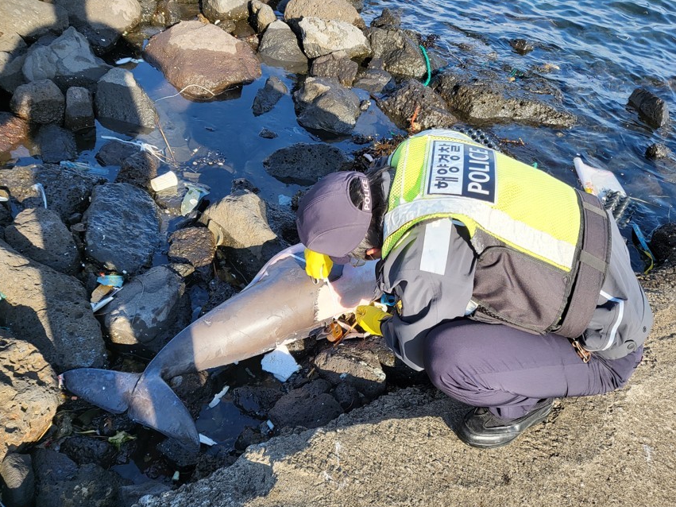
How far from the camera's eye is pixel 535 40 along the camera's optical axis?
1055 cm

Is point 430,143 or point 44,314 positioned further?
point 44,314

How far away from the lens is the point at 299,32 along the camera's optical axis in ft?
30.4

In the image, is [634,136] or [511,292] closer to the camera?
[511,292]

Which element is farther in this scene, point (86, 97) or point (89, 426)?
point (86, 97)

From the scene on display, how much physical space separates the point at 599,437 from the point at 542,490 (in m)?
0.56

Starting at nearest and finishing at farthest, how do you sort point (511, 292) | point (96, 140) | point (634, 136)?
point (511, 292)
point (96, 140)
point (634, 136)

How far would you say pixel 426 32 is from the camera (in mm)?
10610

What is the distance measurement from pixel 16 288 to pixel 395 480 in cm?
318

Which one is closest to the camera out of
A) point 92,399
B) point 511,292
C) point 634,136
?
point 511,292

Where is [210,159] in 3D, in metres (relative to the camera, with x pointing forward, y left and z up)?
(6.64, 1.55, 1.14)

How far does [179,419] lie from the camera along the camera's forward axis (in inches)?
146

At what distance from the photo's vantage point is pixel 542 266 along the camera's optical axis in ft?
8.54

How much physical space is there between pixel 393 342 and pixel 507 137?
5.72m

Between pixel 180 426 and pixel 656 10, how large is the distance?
13.4m

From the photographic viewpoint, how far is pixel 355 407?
12.7 feet

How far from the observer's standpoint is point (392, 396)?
3686mm

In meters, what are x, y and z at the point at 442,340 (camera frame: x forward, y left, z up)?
(2.91, -0.57, -0.48)

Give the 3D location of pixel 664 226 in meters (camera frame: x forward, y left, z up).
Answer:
(5.89, -3.62, 0.29)

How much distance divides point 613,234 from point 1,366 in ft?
12.1

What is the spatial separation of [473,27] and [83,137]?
25.5 ft

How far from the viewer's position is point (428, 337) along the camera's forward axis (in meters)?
2.99

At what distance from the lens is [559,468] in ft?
9.91
